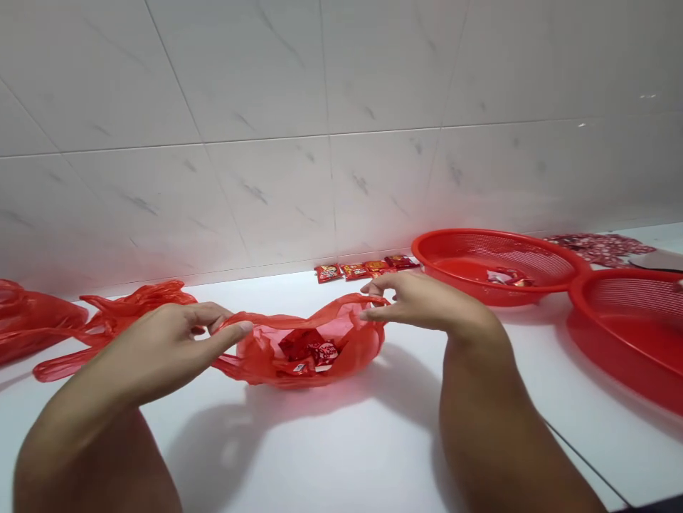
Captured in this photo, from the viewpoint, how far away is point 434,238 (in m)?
0.620

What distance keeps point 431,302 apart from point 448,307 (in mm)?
16

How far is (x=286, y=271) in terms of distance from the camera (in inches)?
27.14

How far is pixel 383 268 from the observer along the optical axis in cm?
67.6

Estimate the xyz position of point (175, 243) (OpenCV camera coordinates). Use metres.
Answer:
(-0.430, -0.046, 0.546)

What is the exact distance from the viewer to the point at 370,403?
34.9cm

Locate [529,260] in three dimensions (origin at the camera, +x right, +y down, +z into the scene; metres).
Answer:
(0.558, 0.014, 0.723)

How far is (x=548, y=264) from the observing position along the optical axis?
69.5cm

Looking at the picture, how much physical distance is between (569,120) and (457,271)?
0.549 m

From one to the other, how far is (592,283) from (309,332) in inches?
20.70

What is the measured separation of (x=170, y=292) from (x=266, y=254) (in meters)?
0.266

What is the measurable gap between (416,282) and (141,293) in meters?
0.653

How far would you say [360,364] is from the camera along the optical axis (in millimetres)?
330

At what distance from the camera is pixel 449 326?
0.219 metres

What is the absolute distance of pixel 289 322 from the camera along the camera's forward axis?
0.298 meters

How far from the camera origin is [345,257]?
0.716 meters

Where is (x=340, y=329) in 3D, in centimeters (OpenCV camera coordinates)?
(-0.4, 19.1, 44.8)
